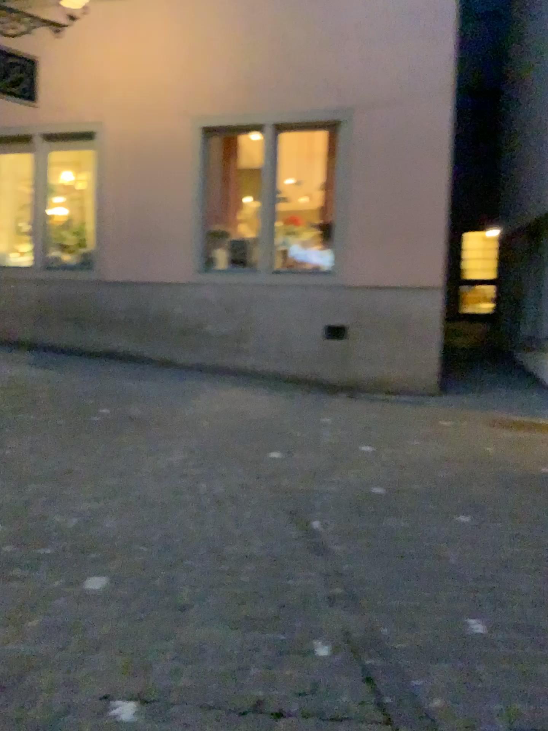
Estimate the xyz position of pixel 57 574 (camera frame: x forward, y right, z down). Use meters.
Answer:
(2.59, -0.92, 0.92)

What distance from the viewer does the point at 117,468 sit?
3.98 meters

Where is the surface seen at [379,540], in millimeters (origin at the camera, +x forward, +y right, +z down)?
(3178, 556, 949)

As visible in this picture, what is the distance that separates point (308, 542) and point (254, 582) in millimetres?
522

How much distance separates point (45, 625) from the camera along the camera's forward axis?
223 centimetres

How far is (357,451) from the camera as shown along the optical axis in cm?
477

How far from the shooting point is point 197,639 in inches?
86.8

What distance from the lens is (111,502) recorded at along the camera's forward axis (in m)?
3.39

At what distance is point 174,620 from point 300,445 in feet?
8.66

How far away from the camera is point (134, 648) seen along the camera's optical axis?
7.00 feet

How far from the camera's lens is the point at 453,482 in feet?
13.5

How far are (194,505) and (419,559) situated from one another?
1275 millimetres

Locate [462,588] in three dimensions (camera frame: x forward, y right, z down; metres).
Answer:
(2.70, 0.84, 1.02)

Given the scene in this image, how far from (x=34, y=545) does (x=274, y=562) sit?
44.0 inches

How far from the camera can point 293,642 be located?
7.34 ft

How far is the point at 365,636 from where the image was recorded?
2.31 metres
